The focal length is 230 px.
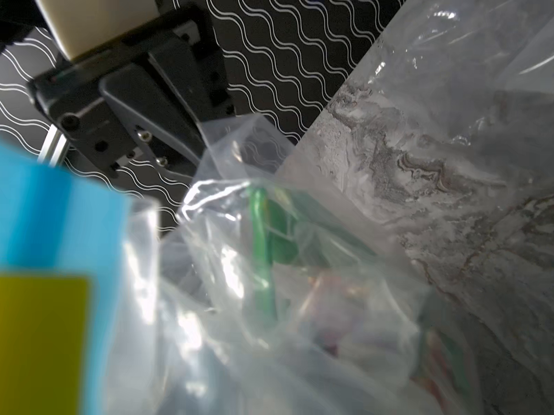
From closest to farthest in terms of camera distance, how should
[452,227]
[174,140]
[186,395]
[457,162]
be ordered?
[186,395], [174,140], [452,227], [457,162]

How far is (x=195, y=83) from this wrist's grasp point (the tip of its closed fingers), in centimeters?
11.2

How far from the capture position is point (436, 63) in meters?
0.308

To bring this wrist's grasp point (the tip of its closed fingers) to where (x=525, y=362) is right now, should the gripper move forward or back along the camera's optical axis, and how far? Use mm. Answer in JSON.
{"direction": "forward", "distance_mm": 55}

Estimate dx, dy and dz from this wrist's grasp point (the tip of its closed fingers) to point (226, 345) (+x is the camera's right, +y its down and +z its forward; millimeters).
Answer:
(-10, -11, -28)

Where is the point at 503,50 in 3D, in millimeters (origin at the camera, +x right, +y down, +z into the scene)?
(230, -150, 247)

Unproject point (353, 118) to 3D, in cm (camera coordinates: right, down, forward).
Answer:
(12.6, -13.9, 39.2)

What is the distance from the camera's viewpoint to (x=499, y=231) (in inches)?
7.33

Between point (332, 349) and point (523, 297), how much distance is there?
167mm

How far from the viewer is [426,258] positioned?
0.215 meters

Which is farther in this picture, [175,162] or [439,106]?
[439,106]

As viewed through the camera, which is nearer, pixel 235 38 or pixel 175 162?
pixel 175 162

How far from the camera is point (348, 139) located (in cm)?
37.9

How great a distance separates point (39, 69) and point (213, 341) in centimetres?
58.2

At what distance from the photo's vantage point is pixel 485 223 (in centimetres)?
19.5

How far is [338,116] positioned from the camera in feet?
1.420

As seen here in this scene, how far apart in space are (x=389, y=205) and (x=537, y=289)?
126mm

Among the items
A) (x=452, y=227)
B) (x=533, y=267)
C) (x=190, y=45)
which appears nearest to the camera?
(x=190, y=45)

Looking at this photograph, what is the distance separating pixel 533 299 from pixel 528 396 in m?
0.053

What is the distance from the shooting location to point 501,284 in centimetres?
17.3

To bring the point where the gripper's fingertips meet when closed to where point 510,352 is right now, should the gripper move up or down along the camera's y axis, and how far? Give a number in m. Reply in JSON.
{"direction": "down", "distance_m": 0.036}

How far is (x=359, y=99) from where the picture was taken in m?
0.404

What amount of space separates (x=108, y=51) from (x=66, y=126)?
0.042 meters

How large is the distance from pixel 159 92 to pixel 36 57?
0.499m

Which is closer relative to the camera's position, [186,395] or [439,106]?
[186,395]

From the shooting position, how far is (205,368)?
0.212 ft

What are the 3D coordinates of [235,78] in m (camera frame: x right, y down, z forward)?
(-0.088, -0.254, 0.482)
